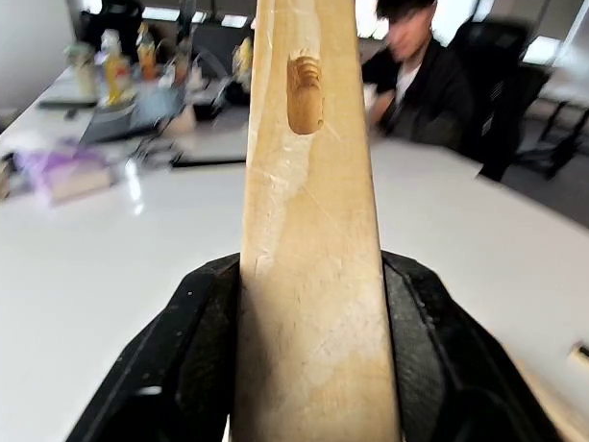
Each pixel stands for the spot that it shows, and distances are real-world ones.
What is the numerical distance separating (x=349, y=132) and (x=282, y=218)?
1.35 inches

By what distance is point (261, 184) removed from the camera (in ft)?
0.29

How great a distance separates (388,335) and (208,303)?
44 millimetres

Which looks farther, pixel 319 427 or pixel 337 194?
pixel 337 194

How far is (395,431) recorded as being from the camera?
62 millimetres

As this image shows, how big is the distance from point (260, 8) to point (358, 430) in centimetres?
14.1

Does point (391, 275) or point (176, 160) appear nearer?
point (391, 275)

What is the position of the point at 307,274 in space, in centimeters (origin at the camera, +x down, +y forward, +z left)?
(1.4, 7.7, -0.4)

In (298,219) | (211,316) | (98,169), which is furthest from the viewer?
(98,169)

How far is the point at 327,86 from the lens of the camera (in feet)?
0.32

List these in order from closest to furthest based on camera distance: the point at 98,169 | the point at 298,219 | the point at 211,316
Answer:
the point at 211,316, the point at 298,219, the point at 98,169

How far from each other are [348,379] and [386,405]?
0.033 feet

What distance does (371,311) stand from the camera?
0.235 ft

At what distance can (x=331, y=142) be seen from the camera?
0.09m

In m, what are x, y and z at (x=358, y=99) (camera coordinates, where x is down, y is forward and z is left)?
(-0.039, 0.095, -0.021)

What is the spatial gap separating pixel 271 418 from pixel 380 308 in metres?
0.04

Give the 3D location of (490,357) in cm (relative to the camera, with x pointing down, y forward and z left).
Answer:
(2.5, 5.2, -3.6)

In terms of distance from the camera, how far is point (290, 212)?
0.278 ft

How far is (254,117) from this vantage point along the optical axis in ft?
0.32

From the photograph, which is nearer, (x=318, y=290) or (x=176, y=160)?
(x=318, y=290)

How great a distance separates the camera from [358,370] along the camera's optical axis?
0.219 feet

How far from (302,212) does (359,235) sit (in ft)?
0.06

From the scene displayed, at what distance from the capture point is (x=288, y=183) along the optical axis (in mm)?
88
